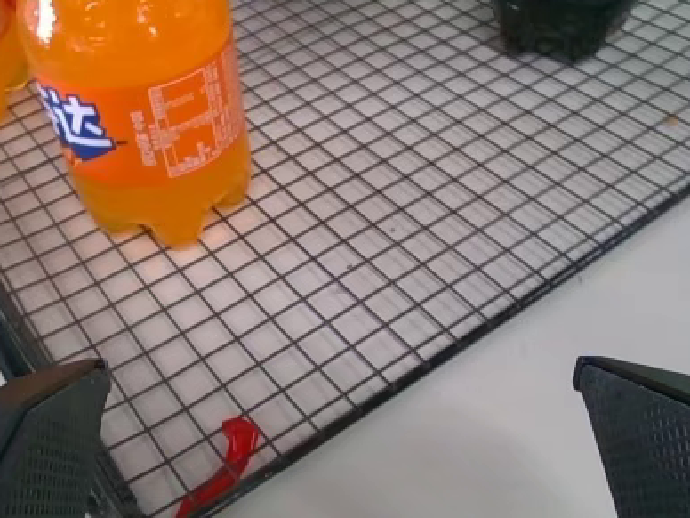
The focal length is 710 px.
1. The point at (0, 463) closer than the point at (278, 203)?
yes
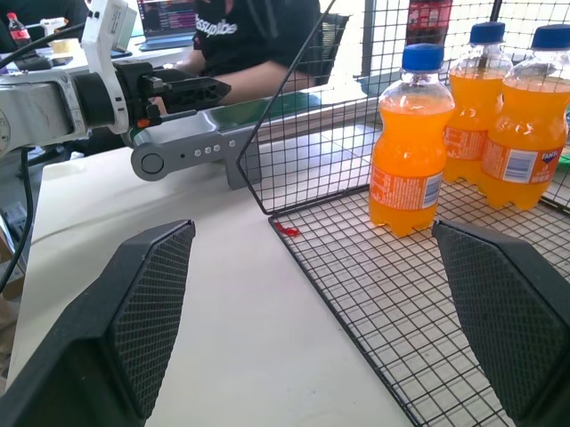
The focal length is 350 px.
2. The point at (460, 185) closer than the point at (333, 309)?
no
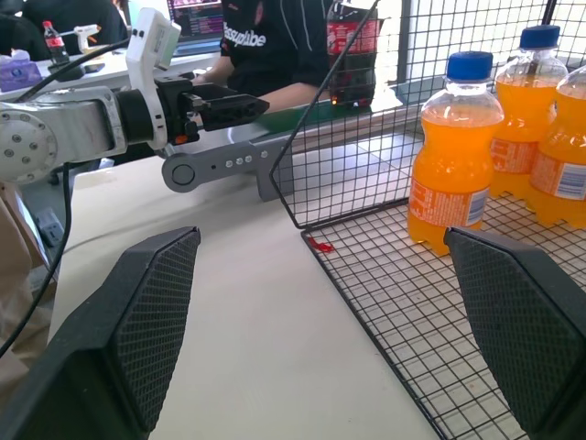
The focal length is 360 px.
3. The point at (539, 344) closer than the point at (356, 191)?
yes
